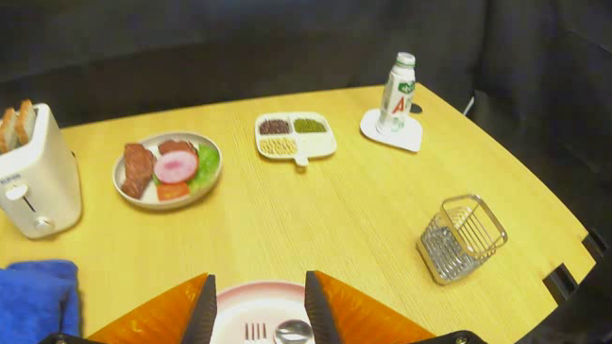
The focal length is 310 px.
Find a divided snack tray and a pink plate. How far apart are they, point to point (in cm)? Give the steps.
Divided snack tray: pixel (295, 146), depth: about 58.3 cm
Pink plate: pixel (257, 301), depth: about 31.9 cm
Gap in the image plane: about 22.4 cm
Depth gap = 58.3 - 31.9 = 26.4 cm
Straight-line distance = sqrt(gap in the image plane^2 + depth gap^2) = sqrt(22.4^2 + 26.4^2) = 34.6 cm
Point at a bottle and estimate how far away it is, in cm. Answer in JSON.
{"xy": [399, 87], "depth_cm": 57.1}
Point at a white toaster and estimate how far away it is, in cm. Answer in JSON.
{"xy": [30, 174], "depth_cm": 31.2}
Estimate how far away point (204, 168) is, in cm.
50.5
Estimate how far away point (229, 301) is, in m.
0.316
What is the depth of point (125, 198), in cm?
46.7
